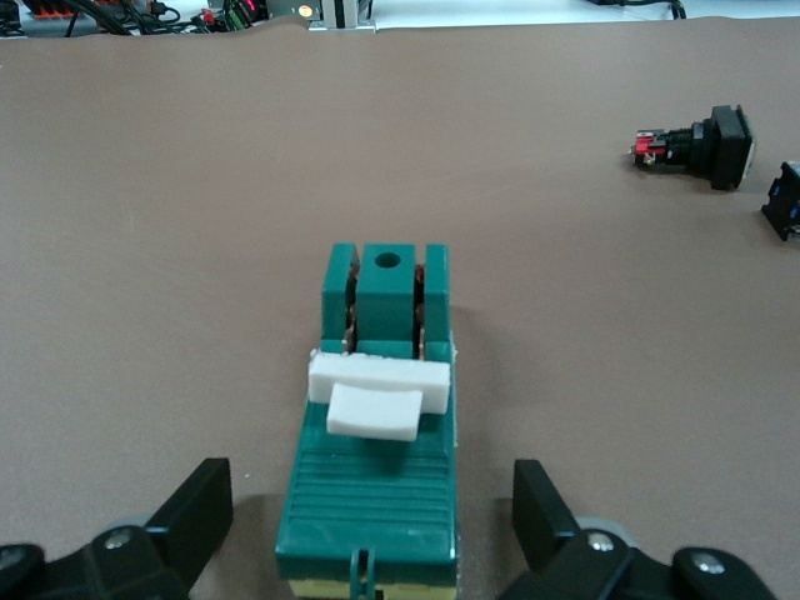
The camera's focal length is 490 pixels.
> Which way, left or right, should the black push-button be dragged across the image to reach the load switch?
Left.
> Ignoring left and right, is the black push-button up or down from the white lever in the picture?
Up.
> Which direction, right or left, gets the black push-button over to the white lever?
Left.
